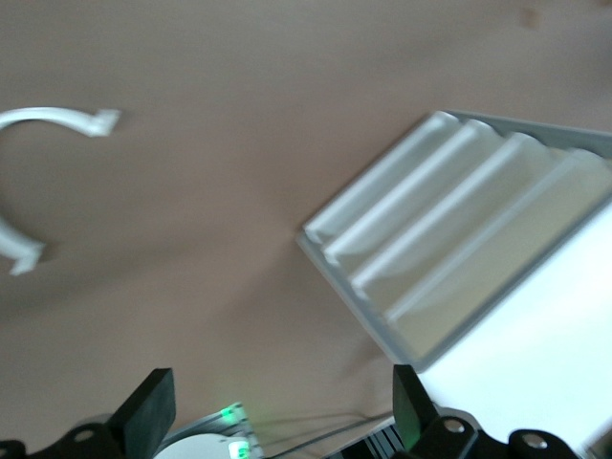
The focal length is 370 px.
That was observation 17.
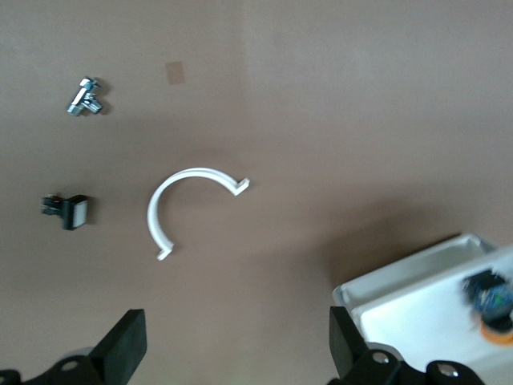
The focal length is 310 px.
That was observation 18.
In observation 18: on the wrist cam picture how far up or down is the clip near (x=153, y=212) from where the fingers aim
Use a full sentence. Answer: The vertical component of the clip near (x=153, y=212)'s offset from the gripper axis, in the wrist image, is 0.3 inches up.
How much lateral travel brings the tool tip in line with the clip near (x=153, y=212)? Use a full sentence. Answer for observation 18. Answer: To be in line with the clip near (x=153, y=212), the fingertips should slide 6.3 inches to the left.
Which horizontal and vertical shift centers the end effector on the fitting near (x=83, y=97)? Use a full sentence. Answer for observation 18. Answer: For the TCP to aim directly at the fitting near (x=83, y=97), the required in-plane correction is 9.4 inches to the left and 7.0 inches up.
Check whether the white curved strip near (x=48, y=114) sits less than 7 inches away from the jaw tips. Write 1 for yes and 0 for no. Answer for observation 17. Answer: 0
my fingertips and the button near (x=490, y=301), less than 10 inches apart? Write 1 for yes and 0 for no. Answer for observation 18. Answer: 0
